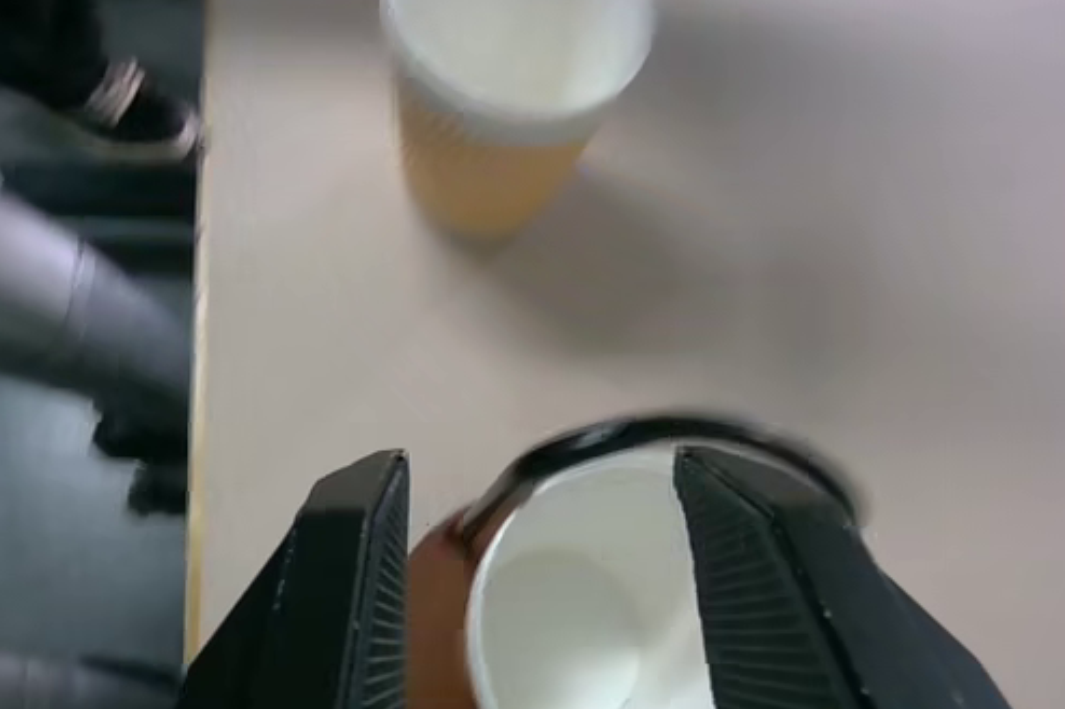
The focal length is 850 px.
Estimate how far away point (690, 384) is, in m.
0.300
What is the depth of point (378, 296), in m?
0.297
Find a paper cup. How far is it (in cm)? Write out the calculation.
Pixel: (518, 11)
Edge pixels: (395, 70), (639, 70)
Size in the image = 639 - 395 = 244 px
Physical size: about 6.8 cm
Depth = focal length * physical size / size in the image = 850 * 6.8 / 244 = 23.7 cm
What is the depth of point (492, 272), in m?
0.305
